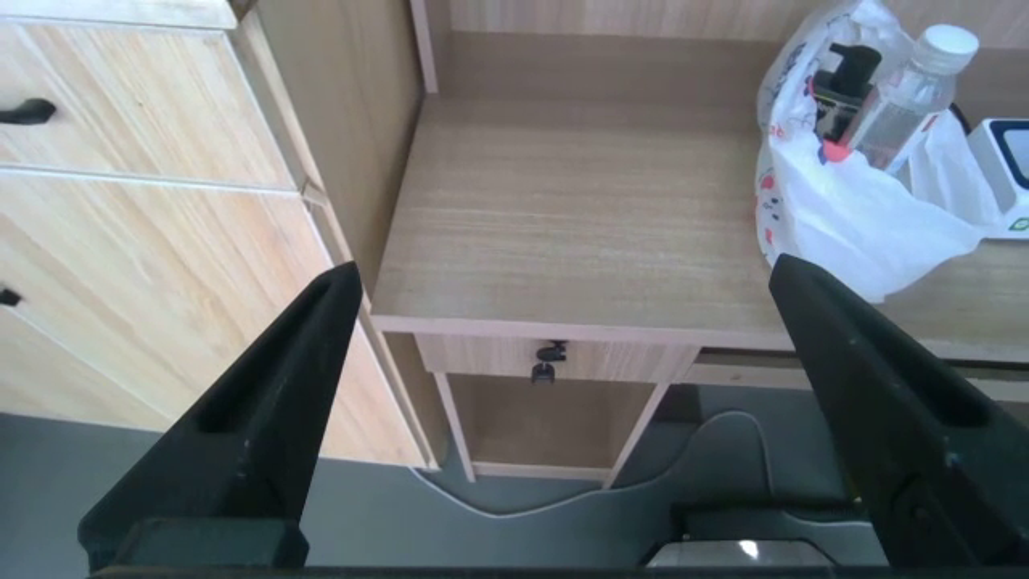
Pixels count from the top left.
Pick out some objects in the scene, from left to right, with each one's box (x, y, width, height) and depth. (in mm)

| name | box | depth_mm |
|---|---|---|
| light wooden cabinet | [0, 0, 447, 468] | 413 |
| light wooden cabinet | [373, 0, 656, 486] | 542 |
| white plastic bag | [756, 0, 246, 302] | 439 |
| black bottle | [814, 43, 67, 99] | 522 |
| clear plastic bottle | [839, 24, 140, 150] | 435 |

